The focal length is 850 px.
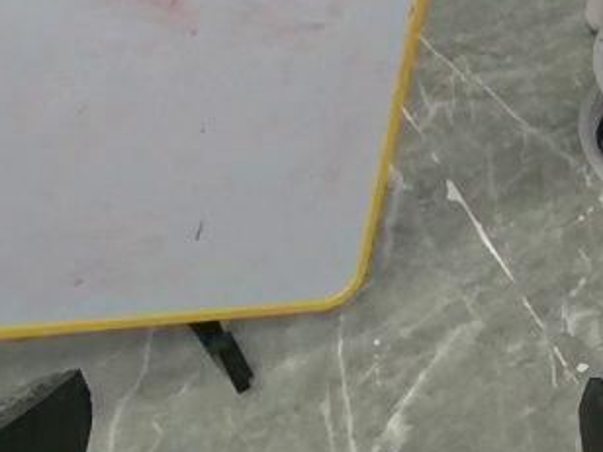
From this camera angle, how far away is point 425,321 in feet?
1.767

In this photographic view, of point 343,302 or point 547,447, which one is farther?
point 343,302

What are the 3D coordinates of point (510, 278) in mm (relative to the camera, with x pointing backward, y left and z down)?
(-553, -139, 35)

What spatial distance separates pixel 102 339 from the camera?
1.827 ft

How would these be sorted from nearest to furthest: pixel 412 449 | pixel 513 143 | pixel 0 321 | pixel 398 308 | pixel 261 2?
pixel 261 2 → pixel 0 321 → pixel 412 449 → pixel 398 308 → pixel 513 143

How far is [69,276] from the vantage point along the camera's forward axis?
0.441 metres

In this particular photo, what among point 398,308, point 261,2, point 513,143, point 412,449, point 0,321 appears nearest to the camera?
point 261,2

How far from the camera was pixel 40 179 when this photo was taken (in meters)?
0.412

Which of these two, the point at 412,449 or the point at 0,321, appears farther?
the point at 412,449

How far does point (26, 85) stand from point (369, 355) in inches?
10.13

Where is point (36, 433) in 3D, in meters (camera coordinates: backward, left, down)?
(-0.126, 0.039, 0.031)

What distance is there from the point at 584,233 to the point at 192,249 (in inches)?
10.92

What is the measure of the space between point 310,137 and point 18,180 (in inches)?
5.65

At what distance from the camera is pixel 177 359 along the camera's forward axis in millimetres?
540

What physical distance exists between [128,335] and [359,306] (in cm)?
15.1

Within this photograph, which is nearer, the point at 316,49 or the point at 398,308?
the point at 316,49

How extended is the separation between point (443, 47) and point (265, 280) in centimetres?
32.6

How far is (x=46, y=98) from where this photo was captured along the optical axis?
39.5cm

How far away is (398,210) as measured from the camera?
603mm

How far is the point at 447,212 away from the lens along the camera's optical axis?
596 millimetres

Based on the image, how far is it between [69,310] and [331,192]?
5.99 inches

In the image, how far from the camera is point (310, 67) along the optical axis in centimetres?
42.6

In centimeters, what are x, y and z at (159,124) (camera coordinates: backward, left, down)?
(-41.7, 6.7, -4.8)
